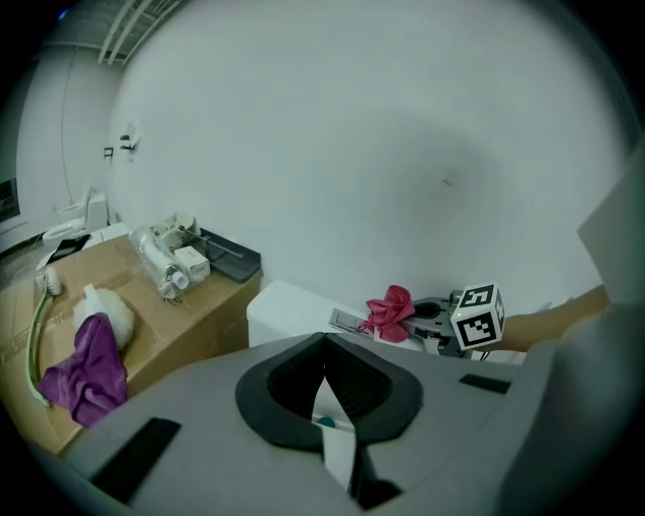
Is it pixel x=347, y=383 or pixel x=283, y=202 that's farther from the camera?
Answer: pixel x=283, y=202
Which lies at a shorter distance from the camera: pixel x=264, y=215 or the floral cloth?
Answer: Not found.
Find the pink cloth and give the pixel.
Answer: x=390, y=311
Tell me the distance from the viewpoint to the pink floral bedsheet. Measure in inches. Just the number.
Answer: No pink floral bedsheet in this image.
